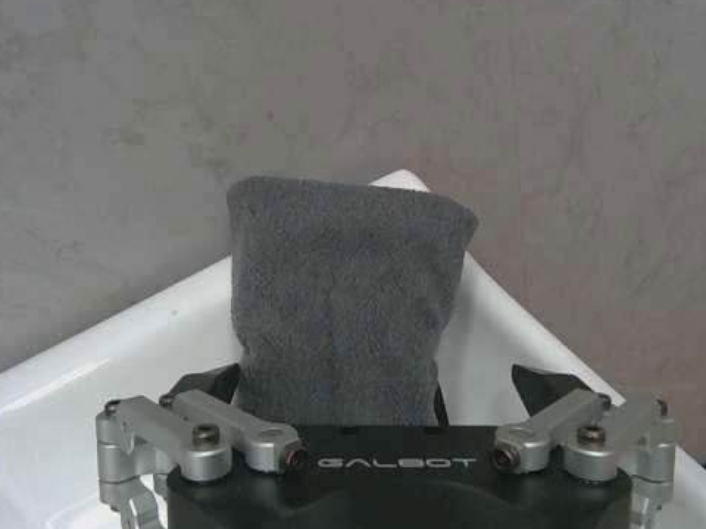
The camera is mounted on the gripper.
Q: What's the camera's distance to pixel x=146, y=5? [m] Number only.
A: 0.195
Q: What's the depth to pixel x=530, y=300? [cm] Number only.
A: 41.0
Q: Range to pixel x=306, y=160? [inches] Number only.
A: 10.3
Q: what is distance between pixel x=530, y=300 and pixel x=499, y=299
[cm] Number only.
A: 17.9
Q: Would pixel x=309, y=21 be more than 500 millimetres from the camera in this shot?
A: No
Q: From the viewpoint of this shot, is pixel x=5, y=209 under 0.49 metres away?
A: Yes
